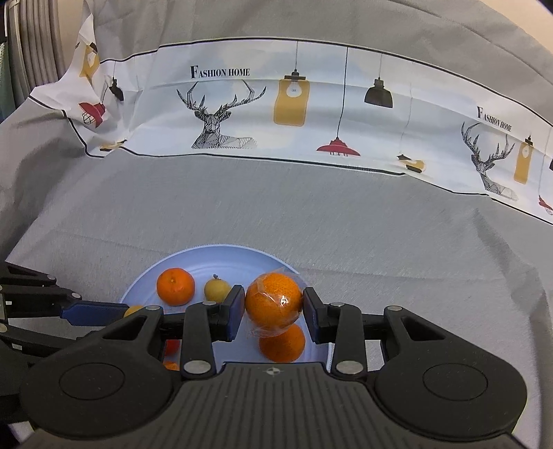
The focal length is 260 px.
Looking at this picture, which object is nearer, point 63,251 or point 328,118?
point 63,251

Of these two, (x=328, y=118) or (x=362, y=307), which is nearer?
(x=362, y=307)

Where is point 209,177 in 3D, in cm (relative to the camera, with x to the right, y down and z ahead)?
(-10.2, -8.4, 38.6)

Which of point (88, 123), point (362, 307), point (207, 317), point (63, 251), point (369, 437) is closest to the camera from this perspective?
point (369, 437)

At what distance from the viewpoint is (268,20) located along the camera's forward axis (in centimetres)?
37.9

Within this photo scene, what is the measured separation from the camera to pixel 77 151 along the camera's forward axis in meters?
0.388

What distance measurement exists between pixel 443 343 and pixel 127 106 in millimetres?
661

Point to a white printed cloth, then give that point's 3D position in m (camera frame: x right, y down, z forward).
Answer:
(277, 104), at (0.003, -0.249, 0.462)

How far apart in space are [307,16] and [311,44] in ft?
0.209

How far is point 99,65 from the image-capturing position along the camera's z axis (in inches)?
13.53

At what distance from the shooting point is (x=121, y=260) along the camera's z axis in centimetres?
27.6

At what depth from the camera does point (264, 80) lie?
451 mm

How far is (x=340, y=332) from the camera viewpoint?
0.077 m

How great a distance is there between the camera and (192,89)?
1.537ft

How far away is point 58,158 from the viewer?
343 mm

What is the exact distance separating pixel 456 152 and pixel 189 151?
55.9 cm

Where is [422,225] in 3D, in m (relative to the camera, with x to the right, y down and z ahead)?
(0.211, -0.010, 0.328)

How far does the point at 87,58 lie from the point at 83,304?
0.509 meters

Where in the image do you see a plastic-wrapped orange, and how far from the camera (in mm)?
(274, 299), 132 mm
